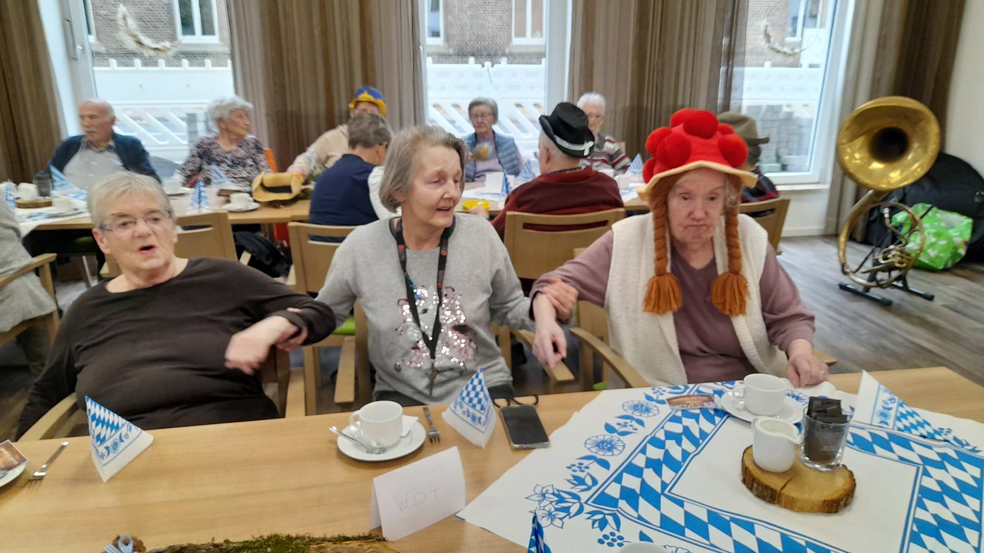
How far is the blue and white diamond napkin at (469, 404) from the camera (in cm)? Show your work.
Opposite edges: (482, 371), (443, 419)
Real span ≈ 12.3 cm
Span in pixels = √((482 − 443)² + (419 − 371)²) = 62 px
Focal length ≈ 630 px
Distance from the camera = focal length × real span ÷ span in pixels = 630 × 12.3 ÷ 62 = 125.0 cm
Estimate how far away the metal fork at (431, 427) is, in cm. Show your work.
Opposite edges: (428, 406), (434, 442)
Real span ≈ 7.3 cm
Span in pixels = √((434 − 428)² + (442 − 406)²) = 36 px
Distance from the camera = focal length × real span ÷ span in pixels = 630 × 7.3 ÷ 36 = 127.8 cm
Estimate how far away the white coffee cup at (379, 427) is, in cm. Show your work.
Opposite edges: (350, 423), (402, 423)
Real span ≈ 10.1 cm
Span in pixels = 402 − 350 = 52 px
Distance from the camera = focal length × real span ÷ span in pixels = 630 × 10.1 ÷ 52 = 122.4 cm
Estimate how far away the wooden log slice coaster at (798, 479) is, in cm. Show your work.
Opposite edges: (741, 472), (854, 495)
Real span ≈ 19.5 cm
Span in pixels = √((854 − 741)² + (495 − 472)²) = 115 px
Distance from the camera = focal length × real span ÷ span in pixels = 630 × 19.5 ÷ 115 = 106.8 cm
